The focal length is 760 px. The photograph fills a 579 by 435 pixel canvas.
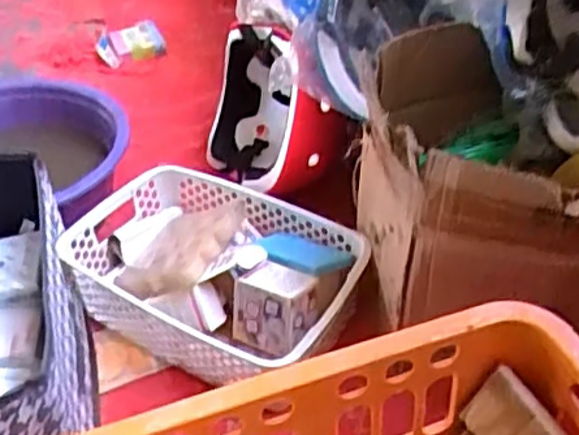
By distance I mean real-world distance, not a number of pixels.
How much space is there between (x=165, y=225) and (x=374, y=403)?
471 mm

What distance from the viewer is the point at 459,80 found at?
2.416ft

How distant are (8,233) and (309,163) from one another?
33.0 cm

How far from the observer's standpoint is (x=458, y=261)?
2.005 ft

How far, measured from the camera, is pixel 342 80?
86.1 centimetres

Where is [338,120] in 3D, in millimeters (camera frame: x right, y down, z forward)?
(60, -118, 918)

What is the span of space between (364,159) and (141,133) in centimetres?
49.3

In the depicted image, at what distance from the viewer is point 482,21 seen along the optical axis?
2.157ft

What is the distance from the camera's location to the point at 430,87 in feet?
2.415

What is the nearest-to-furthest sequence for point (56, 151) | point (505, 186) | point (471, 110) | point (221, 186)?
1. point (505, 186)
2. point (471, 110)
3. point (221, 186)
4. point (56, 151)

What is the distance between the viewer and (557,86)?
65.7 cm

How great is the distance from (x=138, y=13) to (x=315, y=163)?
733 mm

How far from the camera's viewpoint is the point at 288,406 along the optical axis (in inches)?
15.70

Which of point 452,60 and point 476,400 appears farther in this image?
point 452,60

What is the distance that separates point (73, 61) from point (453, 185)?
895 millimetres

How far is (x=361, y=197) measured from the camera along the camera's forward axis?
0.782 metres

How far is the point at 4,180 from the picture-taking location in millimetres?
744

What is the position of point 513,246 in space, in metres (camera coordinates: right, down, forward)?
(0.174, 0.023, 0.584)

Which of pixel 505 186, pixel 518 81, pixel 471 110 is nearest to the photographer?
pixel 505 186

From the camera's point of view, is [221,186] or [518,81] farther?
[221,186]

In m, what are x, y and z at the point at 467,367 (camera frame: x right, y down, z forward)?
(0.102, 0.086, 0.431)

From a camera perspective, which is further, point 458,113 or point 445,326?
point 458,113

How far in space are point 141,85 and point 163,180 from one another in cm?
37.6
